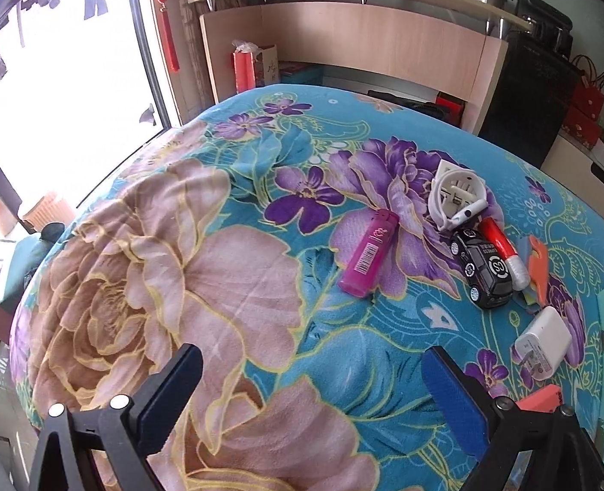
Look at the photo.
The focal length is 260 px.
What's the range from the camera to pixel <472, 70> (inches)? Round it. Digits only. 33
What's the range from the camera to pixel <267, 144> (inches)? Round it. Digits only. 11
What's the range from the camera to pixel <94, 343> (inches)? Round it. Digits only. 6
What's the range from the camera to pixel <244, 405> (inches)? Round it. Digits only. 5
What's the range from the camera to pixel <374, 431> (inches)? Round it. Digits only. 4
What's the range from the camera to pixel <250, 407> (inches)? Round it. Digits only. 5
